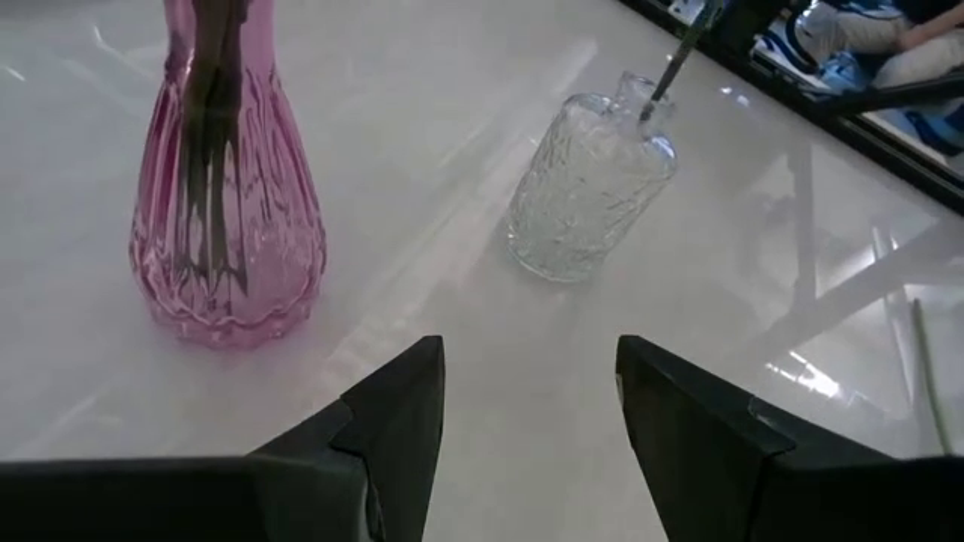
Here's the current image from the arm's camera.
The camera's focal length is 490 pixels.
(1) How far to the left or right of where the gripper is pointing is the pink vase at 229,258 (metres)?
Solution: Left by 0.102 metres
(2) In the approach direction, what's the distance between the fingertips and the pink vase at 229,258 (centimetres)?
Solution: Around 6.9 centimetres
